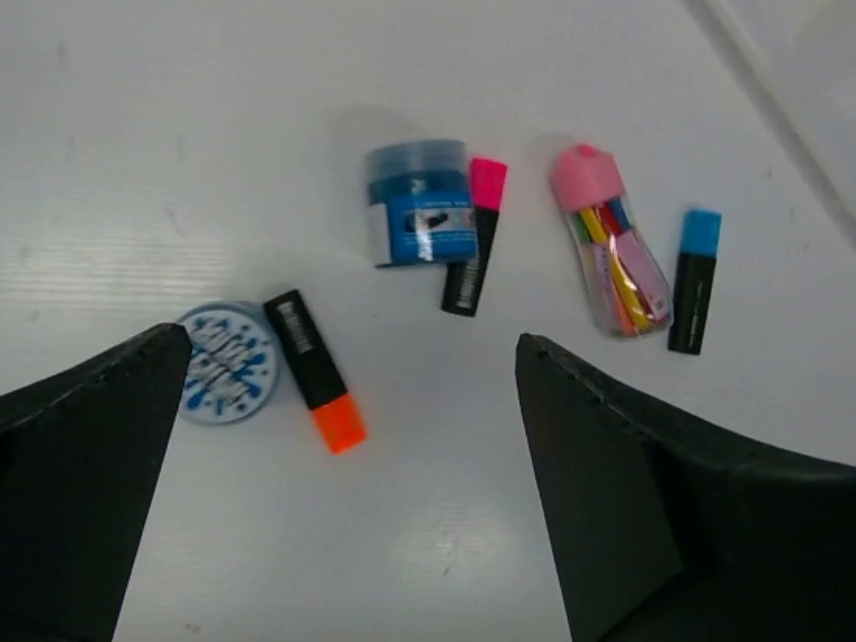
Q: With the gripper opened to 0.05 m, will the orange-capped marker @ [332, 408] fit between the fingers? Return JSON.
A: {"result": true}
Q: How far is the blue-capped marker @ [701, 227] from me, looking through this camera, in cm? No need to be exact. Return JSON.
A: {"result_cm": 44}
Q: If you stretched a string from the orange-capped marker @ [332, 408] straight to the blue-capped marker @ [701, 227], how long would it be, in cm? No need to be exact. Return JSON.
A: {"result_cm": 29}
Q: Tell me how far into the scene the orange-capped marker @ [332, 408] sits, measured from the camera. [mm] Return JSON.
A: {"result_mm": 377}
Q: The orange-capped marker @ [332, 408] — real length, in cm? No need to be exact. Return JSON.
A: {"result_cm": 10}
